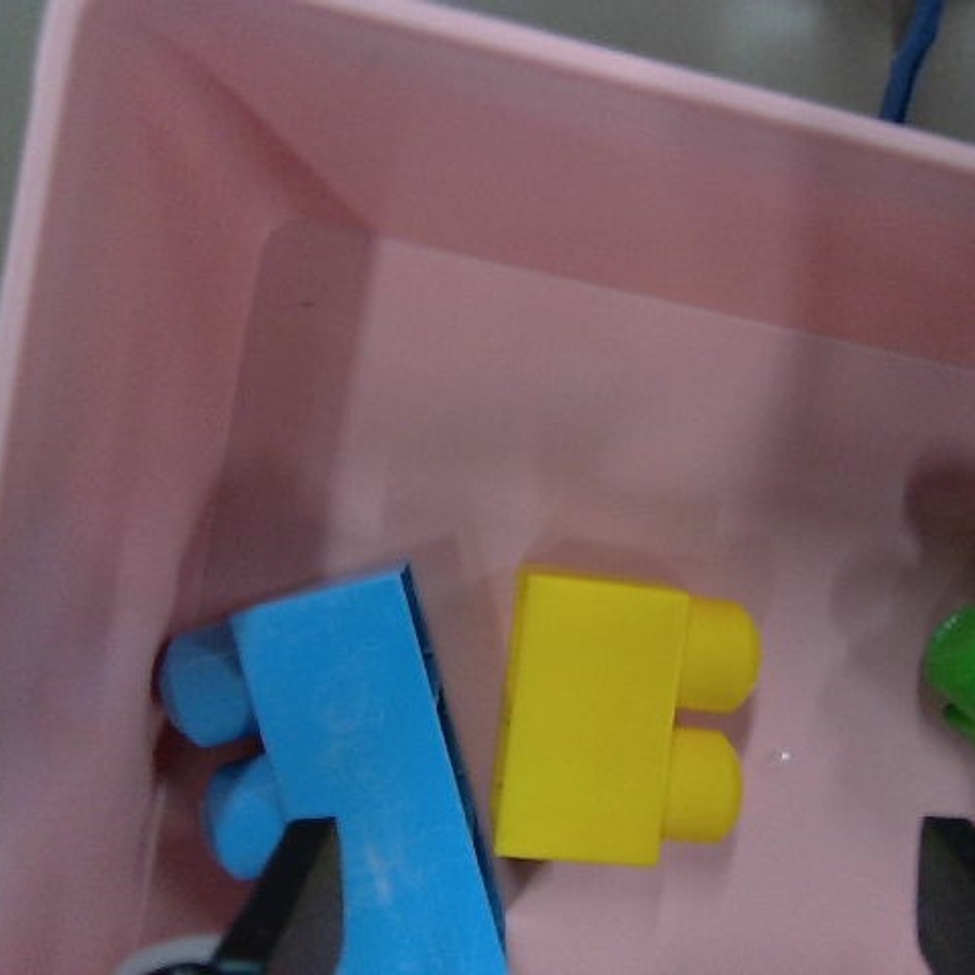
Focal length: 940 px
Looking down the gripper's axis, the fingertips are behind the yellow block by 79 mm.
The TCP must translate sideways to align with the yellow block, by 3 mm left.
